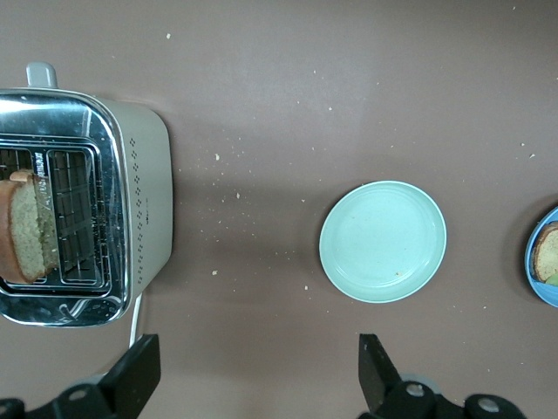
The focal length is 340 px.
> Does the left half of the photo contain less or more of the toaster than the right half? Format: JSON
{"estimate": "more"}
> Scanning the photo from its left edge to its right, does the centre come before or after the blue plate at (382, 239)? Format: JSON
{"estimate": "before"}
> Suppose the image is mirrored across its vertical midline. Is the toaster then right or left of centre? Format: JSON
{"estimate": "right"}
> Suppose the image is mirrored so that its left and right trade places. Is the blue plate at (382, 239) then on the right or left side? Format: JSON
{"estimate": "left"}
